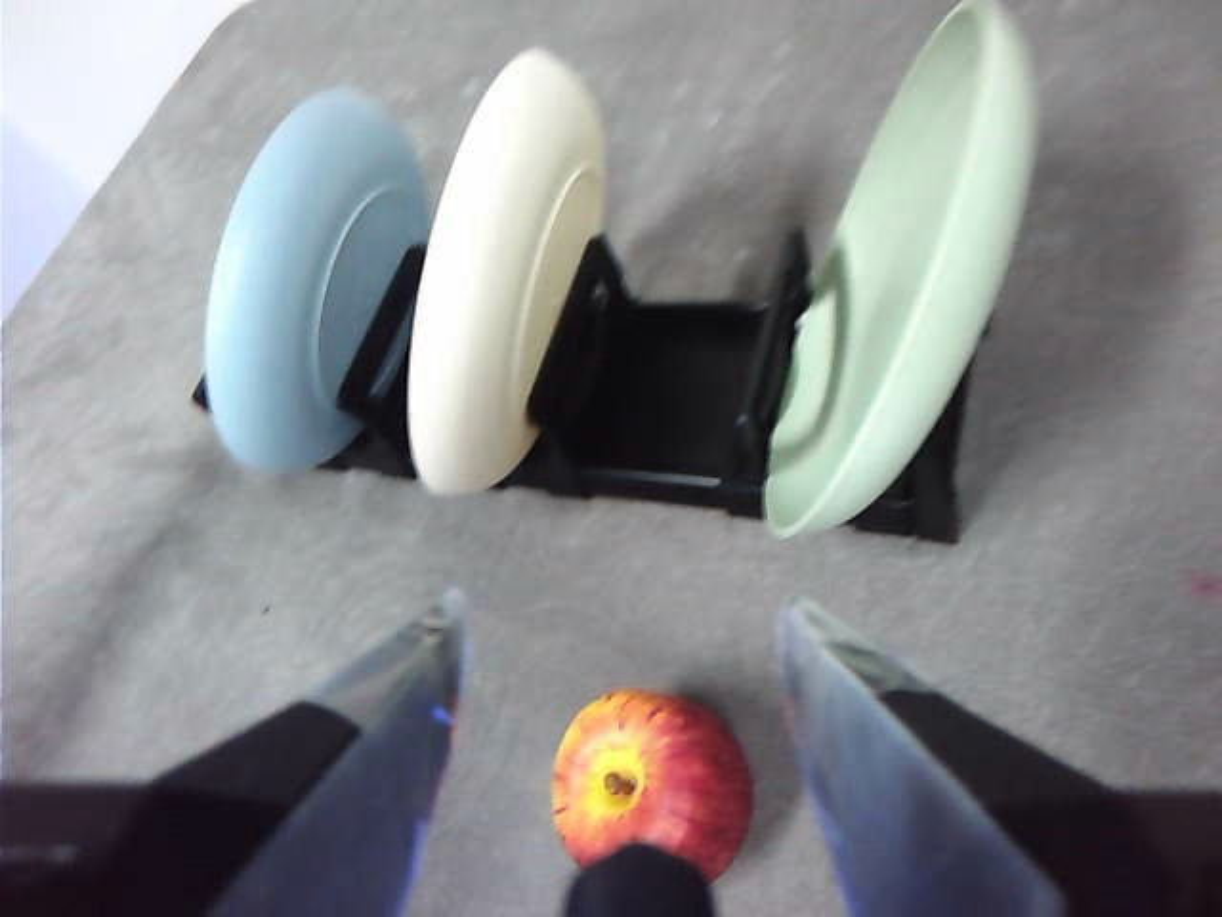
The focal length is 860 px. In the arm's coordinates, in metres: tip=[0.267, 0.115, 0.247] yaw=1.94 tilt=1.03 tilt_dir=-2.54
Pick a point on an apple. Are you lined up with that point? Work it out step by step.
Apple: at (652, 772)
Going straight down, the gripper lands at: (846, 882)
Gap right in the image ≈ -0.055 m
Gap up in the image ≈ 0.028 m
Image right, in the arm's axes = (cos(yaw), sin(yaw)) = (cos(1.94), sin(1.94)) = (-0.361, 0.933)
Image up, in the arm's axes = (-sin(yaw), cos(yaw)) = (-0.933, -0.361)
Move = gap right × image right + gap up × image up = -0.055 × (-0.361, 0.933) + 0.028 × (-0.933, -0.361) = (-0.006, -0.061) m
New position = tip + move = (0.267, 0.115) + (-0.006, -0.061) = (0.261, 0.054) m
Length of the move = √((-0.006)² + (-0.061)²) = 0.061 m
Lined up (within 0.02 m)? 0.061 ≥ 0.02, so no
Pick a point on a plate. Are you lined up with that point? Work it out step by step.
Plate: at (329, 211)
Going straight down, the gripper lands at: (846, 882)
Gap right in the image ≈ -0.169 m
Gap up in the image ≈ 0.253 m
Image right, in the arm's axes = (cos(yaw), sin(yaw)) = (cos(1.94), sin(1.94)) = (-0.361, 0.933)
Image up, in the arm's axes = (-sin(yaw), cos(yaw)) = (-0.933, -0.361)
Move = gap right × image right + gap up × image up = -0.169 × (-0.361, 0.933) + 0.253 × (-0.933, -0.361) = (-0.175, -0.249) m
New position = tip + move = (0.267, 0.115) + (-0.175, -0.249) = (0.092, -0.134) m
Length of the move = √((-0.175)² + (-0.249)²) = 0.304 m
Lined up (within 0.02 m)? 0.304 ≥ 0.02, so no
